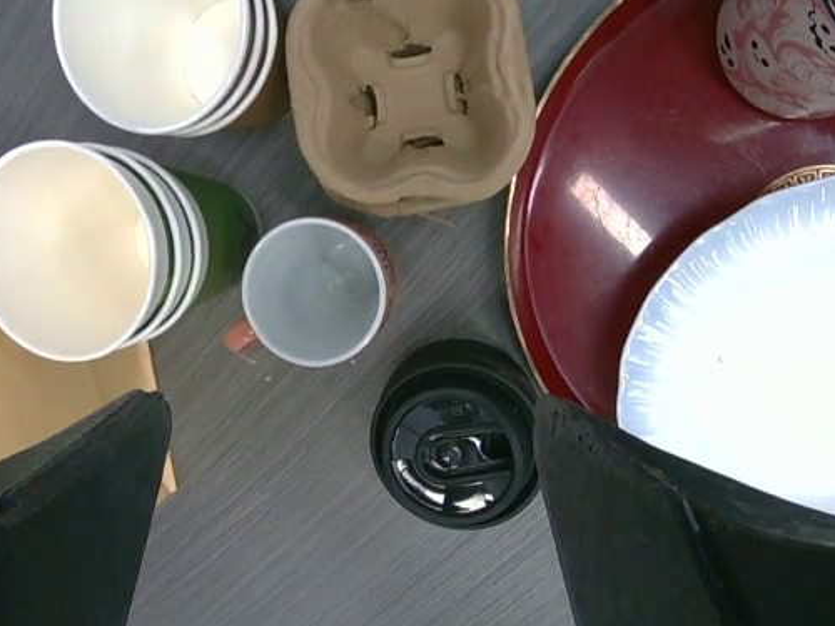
How far should I advance the hand so its fingertips are level with the white mug at pixel (319, 277)? I need it in mm. Just the number.
=> 174
How far should I advance the hand so its fingertips are level with the black lid? I need it in mm. Just the number.
=> 82
Does the end effector need a leftward or rightward shift to align with the white mug at pixel (319, 277)?
=> left
